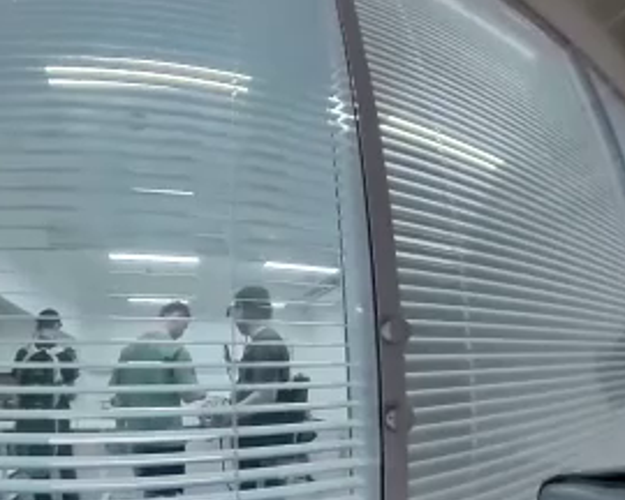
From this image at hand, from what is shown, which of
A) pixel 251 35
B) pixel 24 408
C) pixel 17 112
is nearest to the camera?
pixel 24 408

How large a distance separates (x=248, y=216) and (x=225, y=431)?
0.743ft

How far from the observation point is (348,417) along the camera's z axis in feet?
1.125

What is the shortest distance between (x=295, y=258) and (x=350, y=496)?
271 mm

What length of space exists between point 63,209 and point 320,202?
276 millimetres

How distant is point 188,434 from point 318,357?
15.5cm

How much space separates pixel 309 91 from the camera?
477mm

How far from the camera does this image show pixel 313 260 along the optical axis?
39.4cm

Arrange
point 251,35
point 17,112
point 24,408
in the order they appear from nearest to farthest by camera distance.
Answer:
point 24,408, point 17,112, point 251,35

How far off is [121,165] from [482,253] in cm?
48.3

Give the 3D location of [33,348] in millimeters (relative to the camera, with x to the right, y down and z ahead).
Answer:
(-255, 74, 256)

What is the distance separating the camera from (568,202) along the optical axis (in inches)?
27.03

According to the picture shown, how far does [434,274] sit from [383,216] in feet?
0.332

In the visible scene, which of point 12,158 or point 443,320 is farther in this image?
point 443,320

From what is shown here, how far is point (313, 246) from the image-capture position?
15.73 inches

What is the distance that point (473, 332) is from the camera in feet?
1.475

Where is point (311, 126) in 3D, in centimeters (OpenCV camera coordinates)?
(-0.1, -15.8, 45.8)

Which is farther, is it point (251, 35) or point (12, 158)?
point (251, 35)

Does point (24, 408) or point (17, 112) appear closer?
point (24, 408)

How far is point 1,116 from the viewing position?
31.5 centimetres

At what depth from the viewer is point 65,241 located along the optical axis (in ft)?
0.987

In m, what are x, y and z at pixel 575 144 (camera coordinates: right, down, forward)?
(0.655, -0.302, 0.809)

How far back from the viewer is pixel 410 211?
467 millimetres
